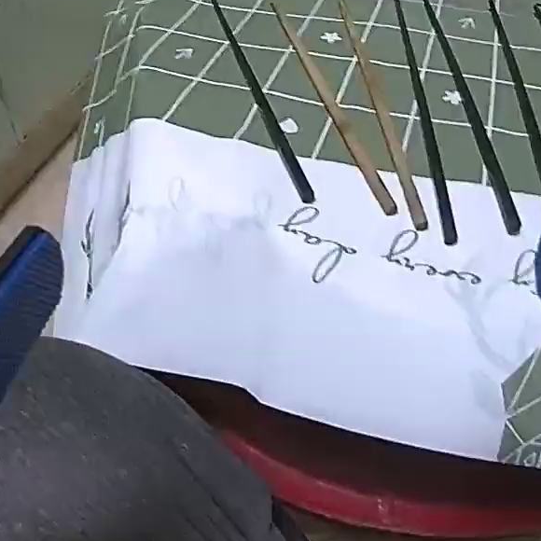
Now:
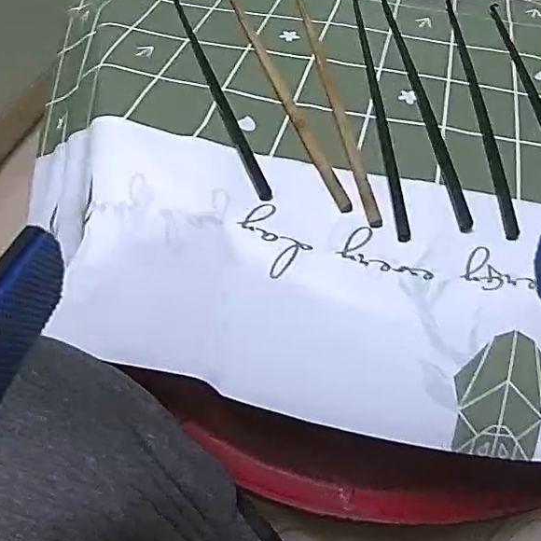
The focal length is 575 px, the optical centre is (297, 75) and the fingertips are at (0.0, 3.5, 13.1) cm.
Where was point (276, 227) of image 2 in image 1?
[319, 230]
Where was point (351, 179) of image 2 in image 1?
[395, 181]
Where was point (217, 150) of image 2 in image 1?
[258, 152]
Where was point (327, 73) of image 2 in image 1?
[371, 74]
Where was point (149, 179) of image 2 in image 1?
[189, 182]
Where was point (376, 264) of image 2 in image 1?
[422, 268]
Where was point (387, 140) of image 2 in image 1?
[432, 141]
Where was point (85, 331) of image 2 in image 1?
[122, 339]
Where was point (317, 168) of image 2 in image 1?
[361, 170]
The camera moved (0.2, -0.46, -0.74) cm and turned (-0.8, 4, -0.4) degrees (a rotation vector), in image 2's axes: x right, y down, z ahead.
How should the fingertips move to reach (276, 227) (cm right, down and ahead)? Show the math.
Match in image 1: (319, 230)
Lens distortion: small
Without the rotation = (319, 230) rotated by (0.8, -4, 0.4) degrees = (278, 221)
Disparity in y = 221 - 227 = -6 px, too small to triangulate
Estimated depth: about 28.3 cm
Right of the camera: about -1.0 cm
Down from the camera: about 7.7 cm
From the fingertips = (right, down, depth) - fingertips = (-1.0, 7.7, 28.3) - (0.0, 3.5, 13.1) = (-1.0, 4.2, 15.2) cm
Would the fingertips close on that exact spot? no
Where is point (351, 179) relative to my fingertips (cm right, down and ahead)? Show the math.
Match in image 1: (395, 181)
Lens distortion: small
Without the rotation = (395, 181) rotated by (0.8, -4, 0.4) degrees = (353, 172)
Disparity in y = 172 - 179 = -7 px, too small to triangulate
Estimated depth: about 31.5 cm
Right of the camera = (x - centre x) * depth / focal length = (351 - 297) * 31.5 / 575 = 3.0 cm
Down from the camera = (y - centre y) * depth / focal length = (179 - 75) * 31.5 / 575 = 5.7 cm
From the fingertips = (right, down, depth) - fingertips = (3.0, 5.7, 31.5) - (0.0, 3.5, 13.1) = (3.0, 2.2, 18.4) cm
Would the fingertips close on that exact spot? no
